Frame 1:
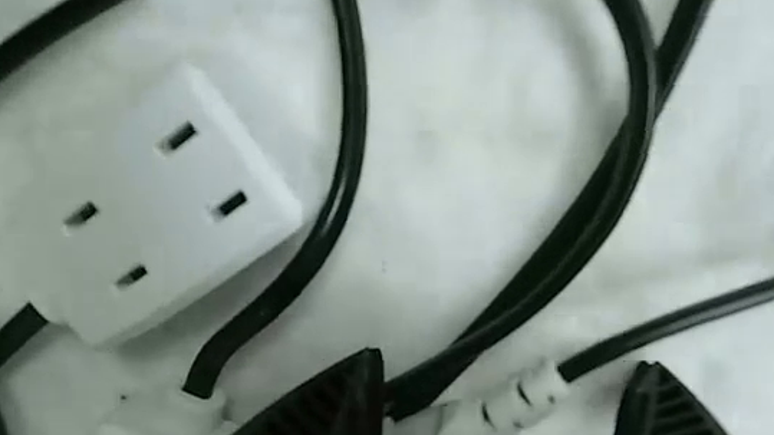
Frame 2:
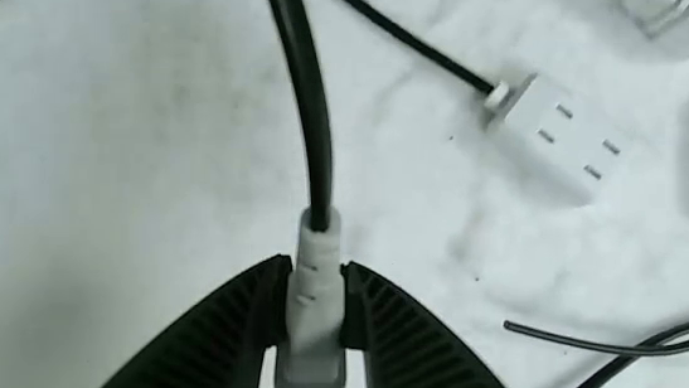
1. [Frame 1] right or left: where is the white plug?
Left
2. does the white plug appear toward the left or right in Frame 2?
Right
